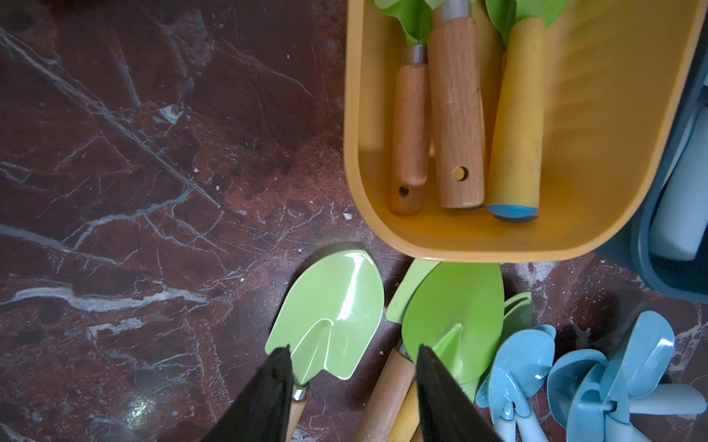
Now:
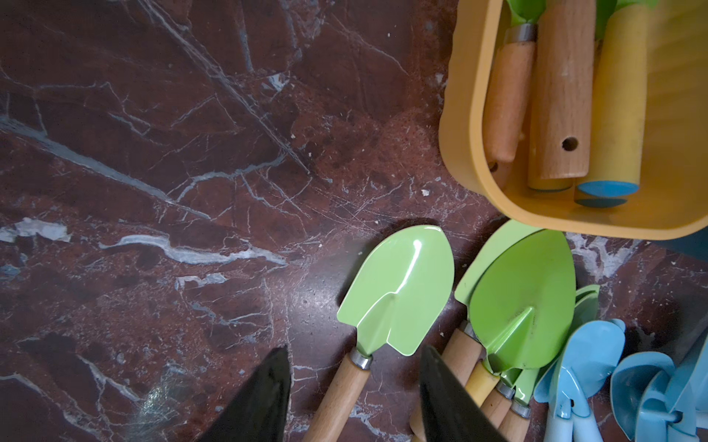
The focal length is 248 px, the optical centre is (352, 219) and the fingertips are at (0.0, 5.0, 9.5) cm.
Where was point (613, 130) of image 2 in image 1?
[511, 152]
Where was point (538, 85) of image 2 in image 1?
[431, 111]
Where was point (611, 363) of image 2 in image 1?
[546, 364]
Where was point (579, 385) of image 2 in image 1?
[518, 387]
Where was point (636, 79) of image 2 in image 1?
[531, 98]
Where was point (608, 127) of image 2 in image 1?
[507, 149]
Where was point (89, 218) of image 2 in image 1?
out of view
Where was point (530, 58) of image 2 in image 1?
[424, 80]
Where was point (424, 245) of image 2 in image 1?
[350, 269]
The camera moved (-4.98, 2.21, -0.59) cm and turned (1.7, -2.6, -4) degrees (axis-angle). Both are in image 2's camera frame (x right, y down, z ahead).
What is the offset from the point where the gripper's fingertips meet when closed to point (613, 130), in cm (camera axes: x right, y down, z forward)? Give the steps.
In image 1: (511, 152)
Lens distortion: small
Corrected for the turn = (511, 152) rotated by (-1.7, 2.6, 4) degrees = (530, 170)
Parallax in x = 530 - 613 = -83 px
Pixels from centre = 530 - 352 = 178 px
Depth = (focal length * move right - pixels from centre * move ahead) / parallax = (248 * (-4.98) - 178 * (-0.59)) / (-83) = (-1235.04 - (-105.02)) / (-83) = -1130.02 / (-83) = 13.6 cm
Right of the camera ≈ 14.3 cm
Down from the camera ≈ -4.6 cm
From the fingertips = (right, down, depth) - fingertips = (14.3, -4.6, 13.6) - (0.0, 5.0, 9.5) = (14.3, -9.6, 4.1) cm
If I closed now, would that point be between the fingertips? no
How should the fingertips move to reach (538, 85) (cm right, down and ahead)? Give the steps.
In image 1: (431, 111)
Lens distortion: small
Corrected for the turn = (431, 111) rotated by (-1.7, 2.6, 4) degrees = (450, 124)
Parallax in x = 450 - 538 = -88 px
Pixels from centre = 450 - 352 = 98 px
Depth = (focal length * move right - pixels from centre * move ahead) / parallax = (248 * (-4.98) - 98 * (-0.59)) / (-88) = (-1235.04 - (-57.82)) / (-88) = -1177.22 / (-88) = 13.4 cm
Right of the camera ≈ 10.0 cm
Down from the camera ≈ -6.8 cm
From the fingertips = (right, down, depth) - fingertips = (10.0, -6.8, 13.4) - (0.0, 5.0, 9.5) = (10.0, -11.8, 3.9) cm
If I closed now, would that point be between the fingertips? no
